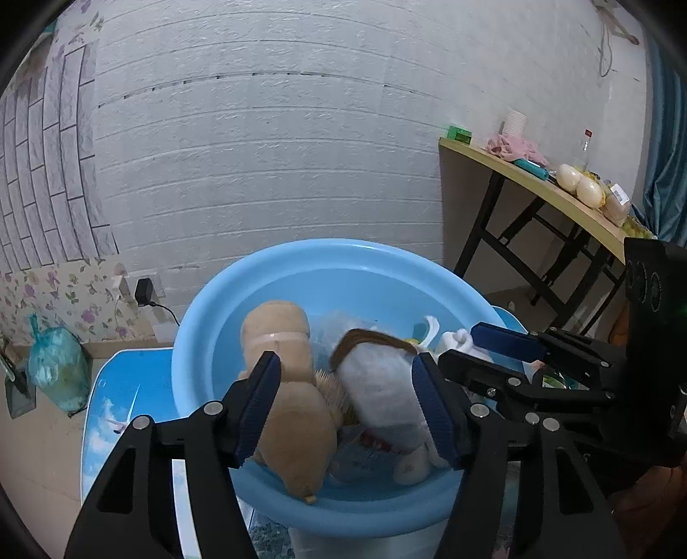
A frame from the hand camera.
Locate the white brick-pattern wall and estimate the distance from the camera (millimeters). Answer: column 279, row 151, 531 mm
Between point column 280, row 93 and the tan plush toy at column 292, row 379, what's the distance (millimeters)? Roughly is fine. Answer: 567 mm
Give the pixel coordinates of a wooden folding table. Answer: column 537, row 189
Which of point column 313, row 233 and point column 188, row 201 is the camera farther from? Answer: Point column 313, row 233
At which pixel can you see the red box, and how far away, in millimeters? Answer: Red box not found
